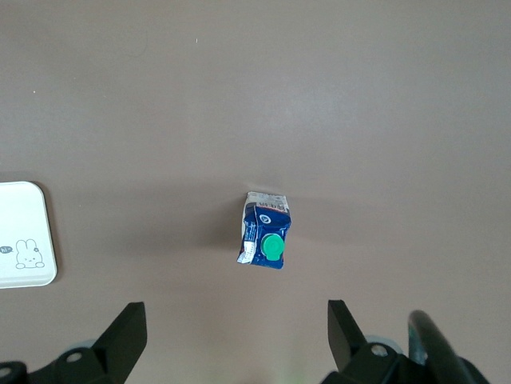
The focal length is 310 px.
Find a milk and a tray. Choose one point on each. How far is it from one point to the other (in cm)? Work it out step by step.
Milk: at (265, 232), depth: about 42.4 cm
Tray: at (25, 232), depth: about 62.5 cm
Difference in the image plane: about 48.7 cm
Depth difference = 62.5 - 42.4 = 20.1 cm
Distance = sqrt(difference in the image plane^2 + depth difference^2) = sqrt(48.7^2 + 20.1^2) = 52.7 cm
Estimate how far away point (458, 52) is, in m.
0.57
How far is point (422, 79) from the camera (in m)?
0.58
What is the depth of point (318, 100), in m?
0.59
